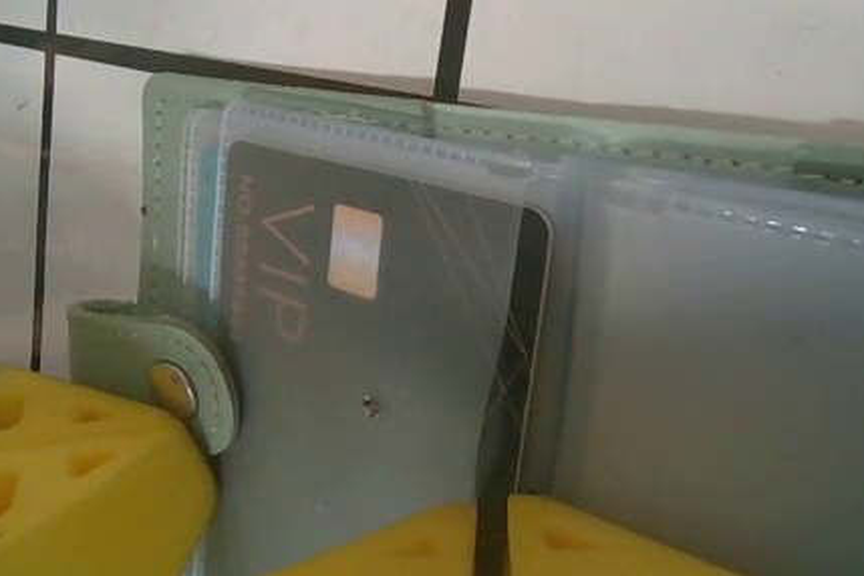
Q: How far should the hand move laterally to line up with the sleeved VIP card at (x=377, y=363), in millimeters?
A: 14 millimeters to the left
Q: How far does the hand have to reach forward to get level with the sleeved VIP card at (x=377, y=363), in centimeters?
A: 1.5 centimeters
